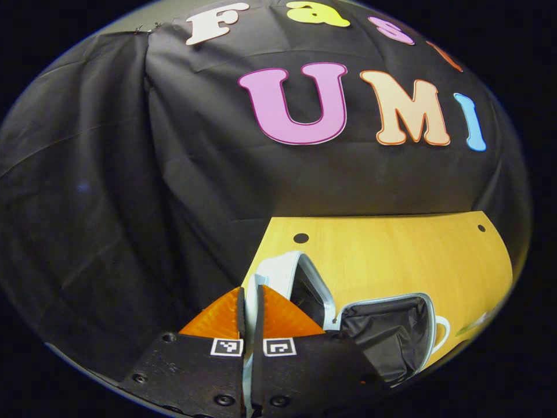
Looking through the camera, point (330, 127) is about 49 cm away.
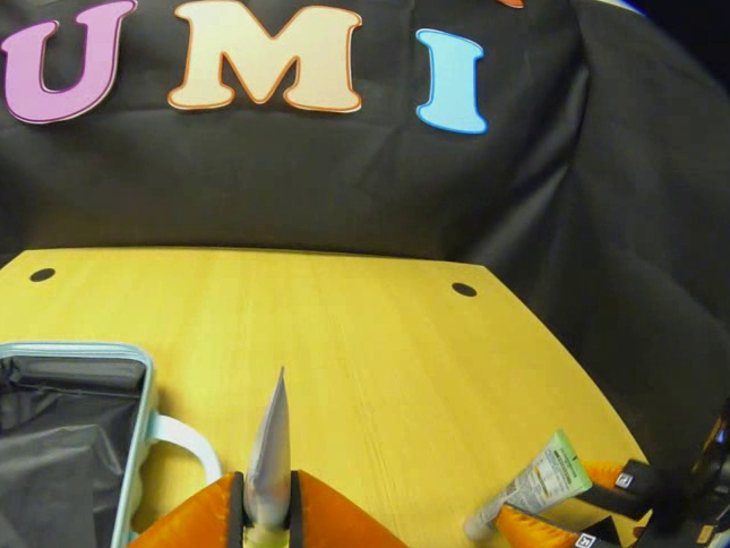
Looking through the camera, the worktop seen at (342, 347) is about 48 cm away.
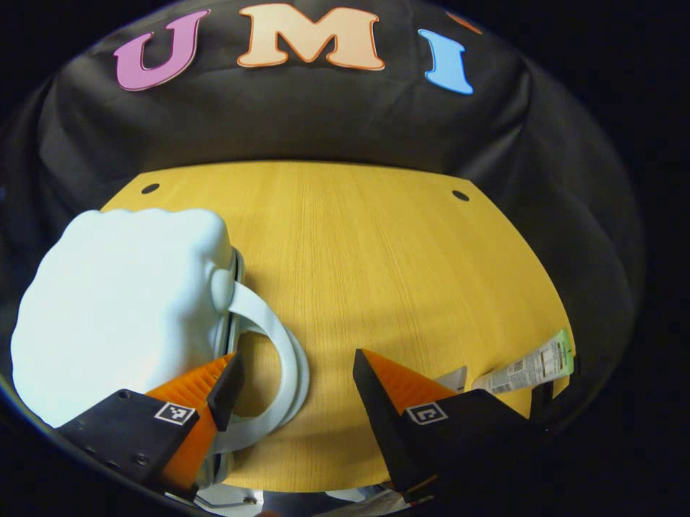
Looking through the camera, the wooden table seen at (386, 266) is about 34 cm away.
